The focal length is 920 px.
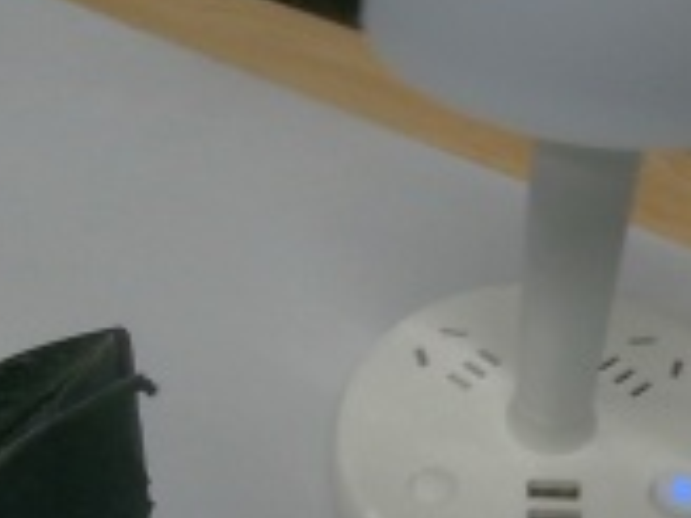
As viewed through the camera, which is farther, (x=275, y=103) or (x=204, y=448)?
(x=275, y=103)

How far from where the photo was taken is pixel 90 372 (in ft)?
0.27

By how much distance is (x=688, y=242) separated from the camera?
1.232ft

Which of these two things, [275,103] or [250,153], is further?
[275,103]

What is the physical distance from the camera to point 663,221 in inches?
15.28

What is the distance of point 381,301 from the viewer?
325 millimetres

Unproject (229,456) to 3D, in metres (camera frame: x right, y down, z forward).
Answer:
(-0.033, 0.059, 0.275)

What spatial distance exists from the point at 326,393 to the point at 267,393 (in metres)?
0.02

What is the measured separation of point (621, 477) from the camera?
0.22 metres

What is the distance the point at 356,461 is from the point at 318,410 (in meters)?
0.05

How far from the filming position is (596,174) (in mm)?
180

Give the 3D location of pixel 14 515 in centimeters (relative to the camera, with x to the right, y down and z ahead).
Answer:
(-2.4, 1.9, 7.0)

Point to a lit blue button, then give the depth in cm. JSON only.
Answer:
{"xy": [684, 490], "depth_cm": 21.6}

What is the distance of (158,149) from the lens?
407mm

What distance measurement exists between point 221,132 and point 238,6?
172 millimetres

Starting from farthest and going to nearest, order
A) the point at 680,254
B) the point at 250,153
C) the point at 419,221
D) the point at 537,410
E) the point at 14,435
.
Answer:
the point at 250,153
the point at 419,221
the point at 680,254
the point at 537,410
the point at 14,435

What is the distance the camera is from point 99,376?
0.08 metres
